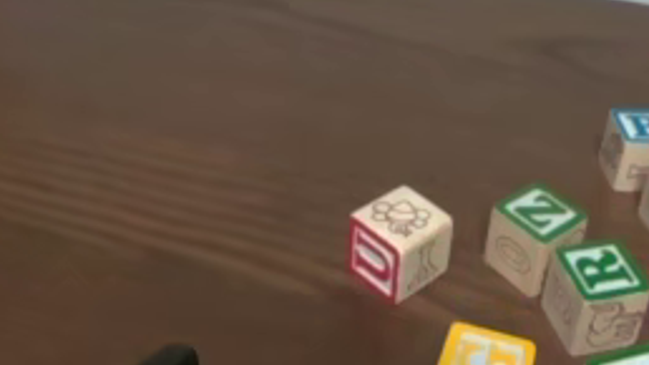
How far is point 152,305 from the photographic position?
1.088 ft

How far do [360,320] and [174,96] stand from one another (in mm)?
185

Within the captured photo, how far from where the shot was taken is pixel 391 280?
0.326 metres

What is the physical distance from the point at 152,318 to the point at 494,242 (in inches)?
5.42

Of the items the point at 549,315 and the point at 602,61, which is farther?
the point at 602,61

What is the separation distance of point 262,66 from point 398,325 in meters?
0.209

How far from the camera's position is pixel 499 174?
0.402 meters

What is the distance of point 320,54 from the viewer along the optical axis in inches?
19.43

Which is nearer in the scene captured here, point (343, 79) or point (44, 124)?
point (44, 124)

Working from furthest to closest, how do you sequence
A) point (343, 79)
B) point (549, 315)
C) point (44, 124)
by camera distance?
point (343, 79) > point (44, 124) > point (549, 315)

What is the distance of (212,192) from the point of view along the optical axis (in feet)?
1.268

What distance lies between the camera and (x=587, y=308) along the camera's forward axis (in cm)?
29.4

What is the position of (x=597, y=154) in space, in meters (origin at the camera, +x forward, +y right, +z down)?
(0.414, 0.144, -0.014)

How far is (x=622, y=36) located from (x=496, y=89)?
125 mm

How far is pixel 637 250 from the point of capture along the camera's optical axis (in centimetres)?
35.7

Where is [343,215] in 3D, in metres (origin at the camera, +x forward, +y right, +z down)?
(0.376, 0.010, 0.014)

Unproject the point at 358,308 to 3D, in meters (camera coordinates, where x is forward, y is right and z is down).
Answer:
(0.331, 0.015, 0.049)

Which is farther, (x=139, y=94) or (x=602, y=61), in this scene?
(x=602, y=61)

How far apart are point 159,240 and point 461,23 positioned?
0.265m

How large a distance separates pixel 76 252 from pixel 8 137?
0.096 meters

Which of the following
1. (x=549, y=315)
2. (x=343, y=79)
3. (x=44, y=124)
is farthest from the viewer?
(x=343, y=79)

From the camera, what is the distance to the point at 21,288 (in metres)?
0.339

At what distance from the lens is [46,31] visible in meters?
0.506
